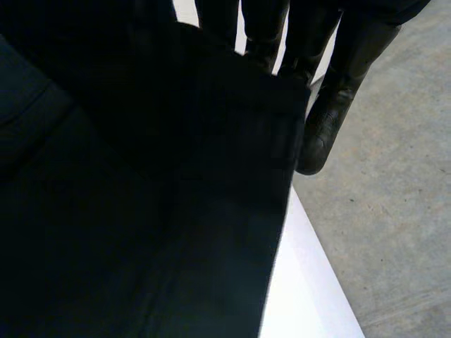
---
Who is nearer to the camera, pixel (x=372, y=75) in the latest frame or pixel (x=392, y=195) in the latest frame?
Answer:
That's pixel (x=392, y=195) in the latest frame.
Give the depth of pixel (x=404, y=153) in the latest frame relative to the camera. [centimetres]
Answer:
It's roughly 56 centimeters from the lens.
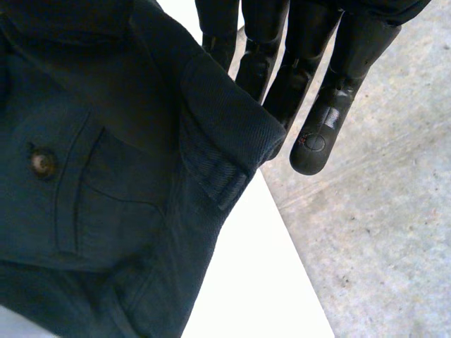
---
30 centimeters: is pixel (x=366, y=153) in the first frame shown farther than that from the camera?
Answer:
yep
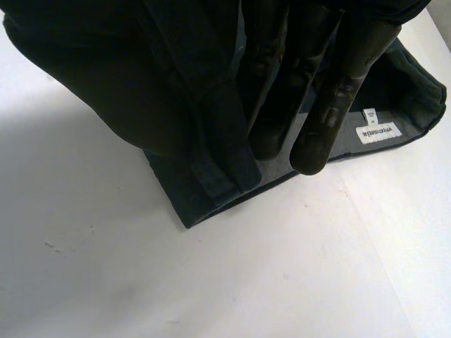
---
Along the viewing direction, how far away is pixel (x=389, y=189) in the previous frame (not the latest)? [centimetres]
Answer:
Maybe 59 centimeters.
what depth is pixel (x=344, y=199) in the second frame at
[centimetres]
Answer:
64 centimeters.
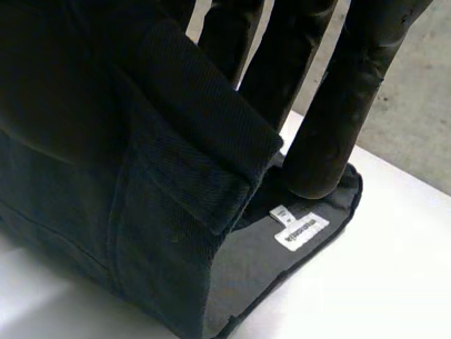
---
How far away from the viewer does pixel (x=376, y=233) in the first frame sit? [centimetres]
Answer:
53 centimeters, roughly.
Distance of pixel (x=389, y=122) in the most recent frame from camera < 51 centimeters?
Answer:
nope
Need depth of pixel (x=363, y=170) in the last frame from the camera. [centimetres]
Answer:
63 centimeters or so.
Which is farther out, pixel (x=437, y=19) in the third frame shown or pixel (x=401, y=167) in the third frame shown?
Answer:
Pixel (x=437, y=19) in the third frame shown, I'd say.
